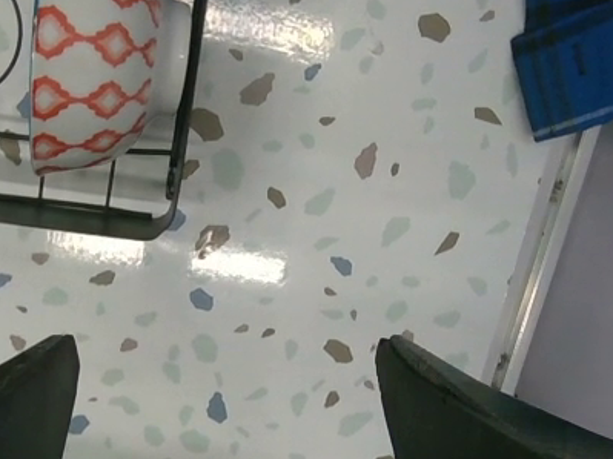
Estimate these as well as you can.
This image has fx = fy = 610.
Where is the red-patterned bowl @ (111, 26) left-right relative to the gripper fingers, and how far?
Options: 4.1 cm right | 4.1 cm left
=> 4.1 cm left
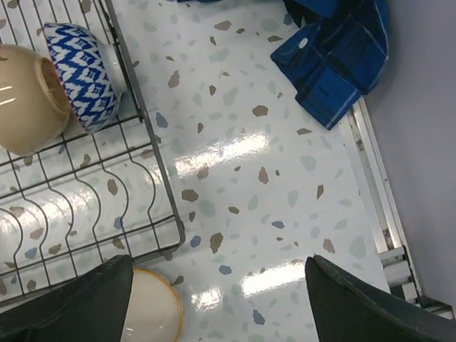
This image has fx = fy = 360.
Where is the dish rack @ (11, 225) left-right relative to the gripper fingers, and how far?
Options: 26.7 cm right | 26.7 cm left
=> 26.7 cm left
